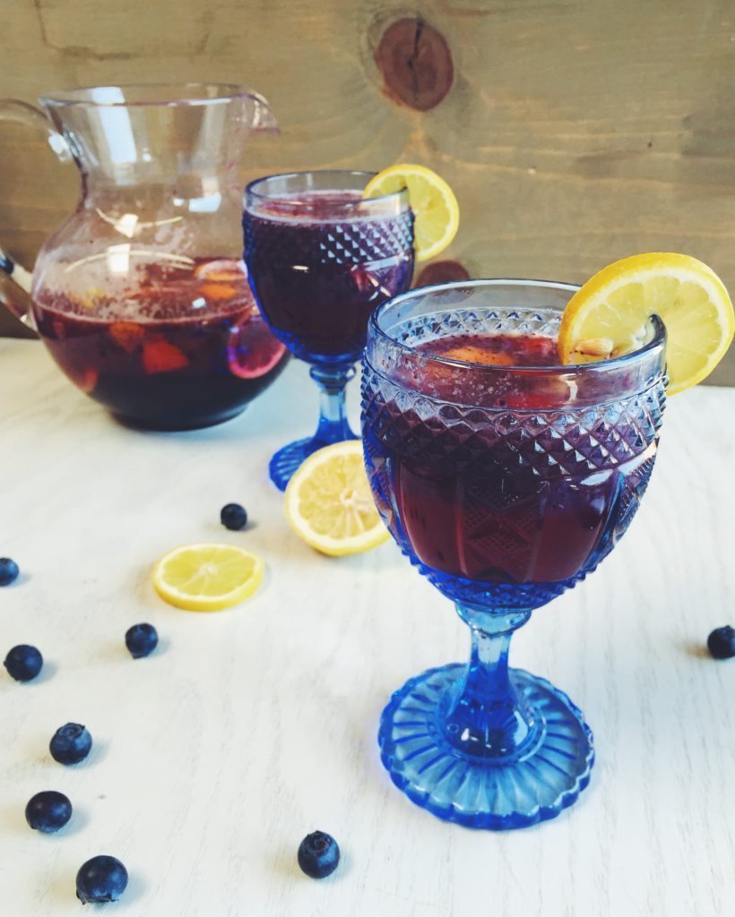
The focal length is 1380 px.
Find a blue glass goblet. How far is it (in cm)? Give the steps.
Location: (498, 530)
Endpoints: (488, 827), (505, 280)
Apparent size = sqrt((505 - 488)**2 + (827 - 280)**2) = 547 px
True size ~ 17.4 cm
Distance from the camera = focal length * true size / apparent size = 1380 * 17.4 / 547 = 43.9 cm
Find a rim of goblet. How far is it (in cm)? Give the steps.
Location: (513, 368)
Endpoints: (373, 312), (661, 346)
Apparent size = sqrt((661 - 373)**2 + (346 - 312)**2) = 290 px
True size ~ 8.9 cm
Distance from the camera = focal length * true size / apparent size = 1380 * 8.9 / 290 = 42.4 cm
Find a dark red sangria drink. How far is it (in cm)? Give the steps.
Location: (324, 280)
Endpoints: (283, 487), (331, 170)
Apparent size = sqrt((331 - 283)**2 + (487 - 170)**2) = 321 px
True size ~ 14.4 cm
Distance from the camera = focal length * true size / apparent size = 1380 * 14.4 / 321 = 61.9 cm
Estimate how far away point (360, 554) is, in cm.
60.0
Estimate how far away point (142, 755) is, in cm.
47.6
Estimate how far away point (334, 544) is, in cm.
58.6
